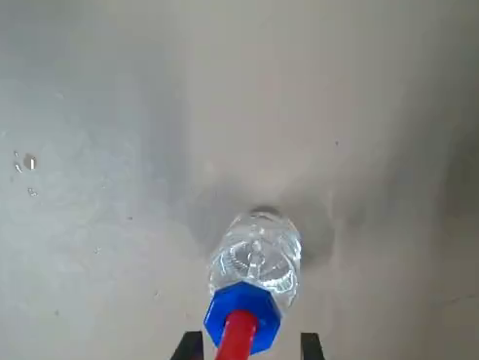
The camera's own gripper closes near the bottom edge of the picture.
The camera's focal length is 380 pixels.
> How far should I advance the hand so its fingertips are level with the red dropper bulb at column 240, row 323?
Roughly 0.5 inches ahead of the tips.
